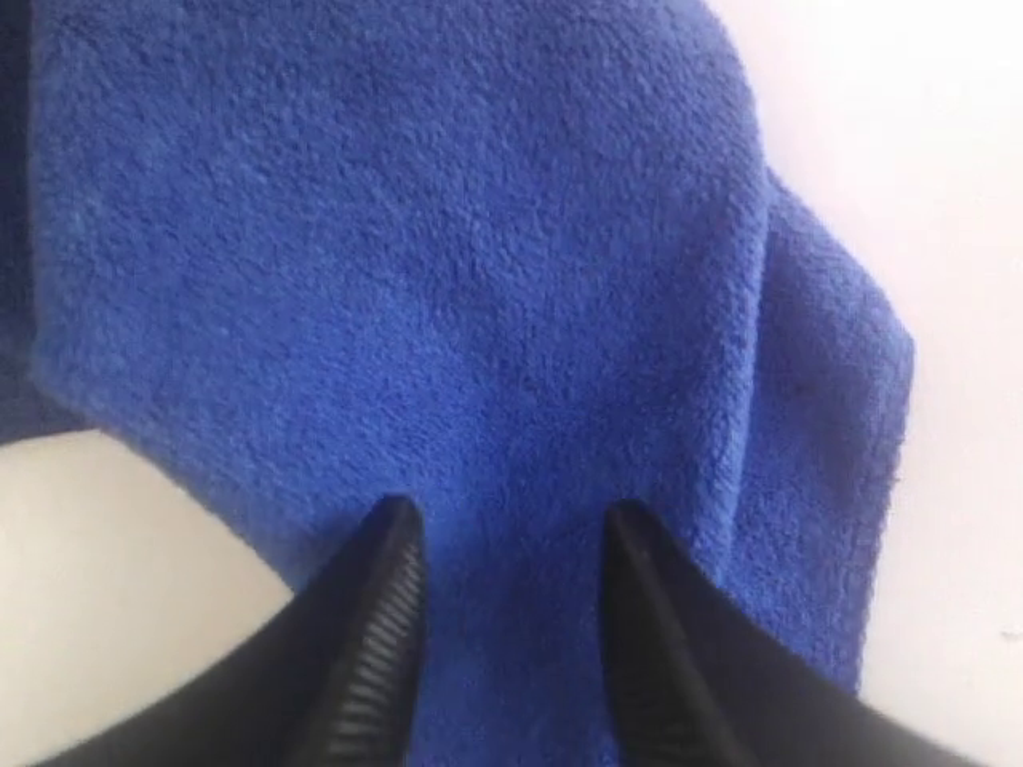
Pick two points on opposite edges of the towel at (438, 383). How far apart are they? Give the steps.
True span ≈ 14.3 cm
Endpoints: (40, 383), (910, 383)
Span in the image = 910 - 40 = 870 px
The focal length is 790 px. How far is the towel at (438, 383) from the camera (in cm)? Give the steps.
Depth = focal length * true span / span in the image = 790 * 14.3 / 870 = 13.0 cm
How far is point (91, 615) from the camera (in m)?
0.150
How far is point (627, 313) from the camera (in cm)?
12.7
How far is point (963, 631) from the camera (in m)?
0.151
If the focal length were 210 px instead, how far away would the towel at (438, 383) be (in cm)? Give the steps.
Depth = focal length * true span / span in the image = 210 * 14.3 / 870 = 3.5 cm
